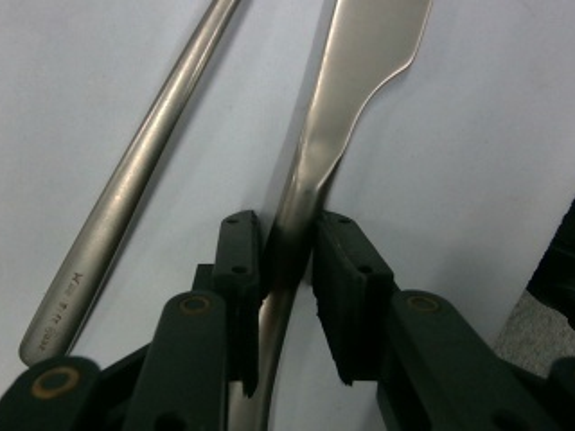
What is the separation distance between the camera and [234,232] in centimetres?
8.5

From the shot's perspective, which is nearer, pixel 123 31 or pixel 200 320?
pixel 200 320

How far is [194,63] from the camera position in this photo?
9.3 centimetres

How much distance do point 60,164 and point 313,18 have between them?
2.91 inches

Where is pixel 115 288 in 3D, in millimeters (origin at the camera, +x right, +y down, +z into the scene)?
(-50, 21, 109)

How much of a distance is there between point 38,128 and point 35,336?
0.06 meters

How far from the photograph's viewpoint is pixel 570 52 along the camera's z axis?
10.0 cm

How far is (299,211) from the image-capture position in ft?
0.30

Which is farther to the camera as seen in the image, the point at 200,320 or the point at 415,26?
the point at 415,26

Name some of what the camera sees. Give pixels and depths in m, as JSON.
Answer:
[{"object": "steel fork", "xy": [133, 180], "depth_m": 0.100}, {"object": "steel knife", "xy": [358, 72], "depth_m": 0.097}]

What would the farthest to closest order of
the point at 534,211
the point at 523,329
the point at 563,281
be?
1. the point at 523,329
2. the point at 563,281
3. the point at 534,211

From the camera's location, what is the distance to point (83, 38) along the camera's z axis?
0.09 metres

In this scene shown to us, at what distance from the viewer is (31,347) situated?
0.365 ft

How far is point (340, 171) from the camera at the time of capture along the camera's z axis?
0.10 metres

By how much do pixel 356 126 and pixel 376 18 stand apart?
2.5cm

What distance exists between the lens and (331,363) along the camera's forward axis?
0.12 m

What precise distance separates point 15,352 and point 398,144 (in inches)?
5.02

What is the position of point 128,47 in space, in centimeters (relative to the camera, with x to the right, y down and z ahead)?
(-3.9, -4.1, 9.1)
